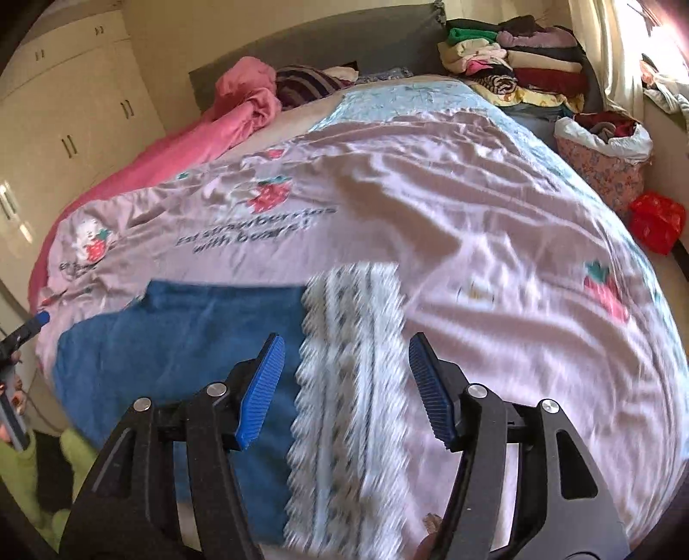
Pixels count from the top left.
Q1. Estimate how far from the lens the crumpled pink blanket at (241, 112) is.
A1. That's 90.9 cm.

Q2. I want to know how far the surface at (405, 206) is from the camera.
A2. 26.5 cm.

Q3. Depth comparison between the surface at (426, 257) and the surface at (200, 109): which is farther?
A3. The surface at (200, 109) sits farther back.

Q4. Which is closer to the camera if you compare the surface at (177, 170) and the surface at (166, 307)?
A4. the surface at (166, 307)

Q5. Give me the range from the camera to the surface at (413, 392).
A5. 15.7 cm or so.

